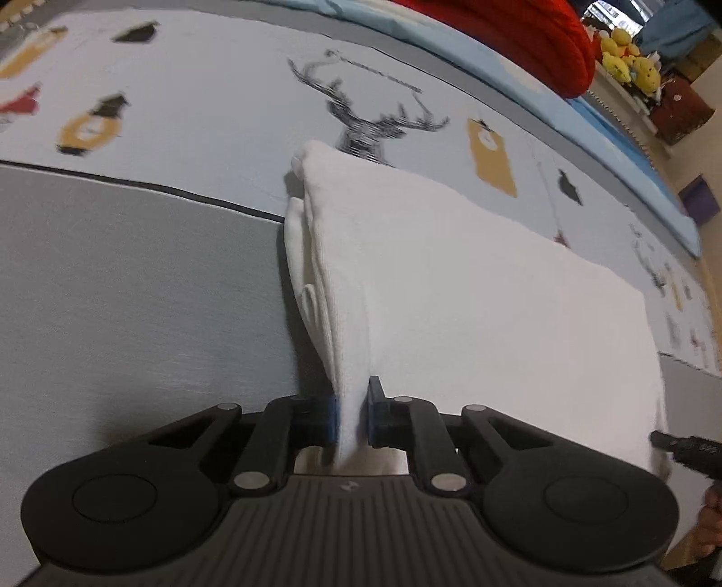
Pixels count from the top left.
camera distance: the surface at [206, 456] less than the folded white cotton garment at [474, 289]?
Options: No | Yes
Yes
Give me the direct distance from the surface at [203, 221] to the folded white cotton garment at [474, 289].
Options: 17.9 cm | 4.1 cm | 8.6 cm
17.9 cm
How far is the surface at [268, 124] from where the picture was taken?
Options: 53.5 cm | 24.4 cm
24.4 cm
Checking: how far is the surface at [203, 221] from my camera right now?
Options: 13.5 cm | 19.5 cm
19.5 cm
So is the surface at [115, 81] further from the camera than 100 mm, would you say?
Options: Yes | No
Yes
